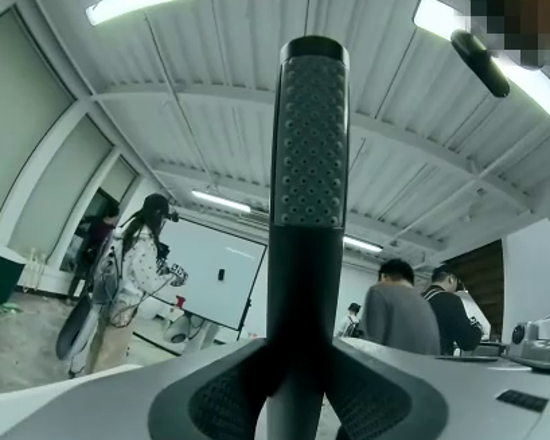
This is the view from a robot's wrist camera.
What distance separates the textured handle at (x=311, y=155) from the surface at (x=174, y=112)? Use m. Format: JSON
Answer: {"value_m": 3.26}
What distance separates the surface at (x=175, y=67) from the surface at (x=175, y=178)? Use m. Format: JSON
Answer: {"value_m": 2.30}
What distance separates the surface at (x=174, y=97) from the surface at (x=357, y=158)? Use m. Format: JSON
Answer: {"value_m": 2.34}
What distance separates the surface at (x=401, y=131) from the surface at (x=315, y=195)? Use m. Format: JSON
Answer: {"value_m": 2.42}
